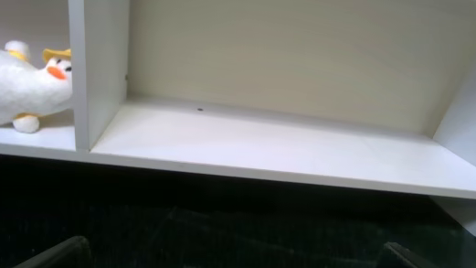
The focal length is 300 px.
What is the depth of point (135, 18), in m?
0.42
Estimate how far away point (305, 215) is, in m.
0.41
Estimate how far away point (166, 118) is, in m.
0.40
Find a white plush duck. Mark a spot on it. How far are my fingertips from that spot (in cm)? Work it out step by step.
Where the fingertips would meet: pixel (235, 244), depth ≈ 9.9 cm
White plush duck: pixel (5, 91), depth ≈ 27.7 cm
Ahead = object depth - fingertip depth = 27.7 - 9.9 = 17.8 cm
Right of the fingertips ≈ -21.4 cm
Down from the fingertips ≈ -8.7 cm
Distance = sqrt(ahead^2 + right^2 + down^2) = sqrt(17.8^2 + (-21.4)^2 + (-8.7)^2) = 29.2 cm
